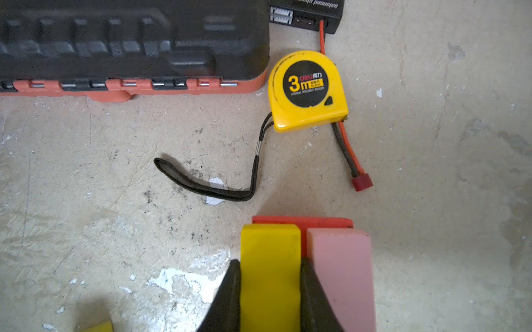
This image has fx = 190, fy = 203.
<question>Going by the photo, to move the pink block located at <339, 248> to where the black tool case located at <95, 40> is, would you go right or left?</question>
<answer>Left</answer>
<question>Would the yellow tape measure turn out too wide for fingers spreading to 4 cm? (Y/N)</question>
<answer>Y</answer>
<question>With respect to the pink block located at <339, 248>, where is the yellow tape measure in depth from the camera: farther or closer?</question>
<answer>Farther</answer>
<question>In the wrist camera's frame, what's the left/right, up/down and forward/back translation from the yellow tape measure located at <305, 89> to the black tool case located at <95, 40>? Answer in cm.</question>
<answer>Left by 13.3 cm; up by 1.6 cm; back by 3.0 cm</answer>
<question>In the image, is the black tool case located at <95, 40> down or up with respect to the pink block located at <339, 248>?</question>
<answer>Up</answer>
